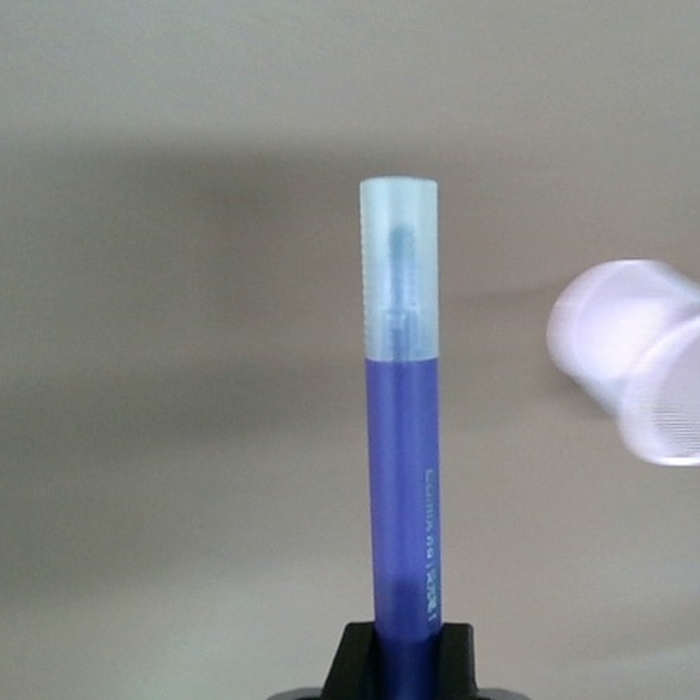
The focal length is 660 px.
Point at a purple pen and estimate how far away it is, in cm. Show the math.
Position in the image: (398, 207)
Opposite edges: (371, 475), (438, 474)
Size in the image = sqrt((438 - 371)^2 + (475 - 474)^2) = 67 px
Real size: about 1.4 cm
Distance = focal length * real size / size in the image = 660 * 1.4 / 67 = 13.8 cm
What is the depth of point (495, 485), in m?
0.459
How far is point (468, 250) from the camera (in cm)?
36.2
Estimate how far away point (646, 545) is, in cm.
53.5
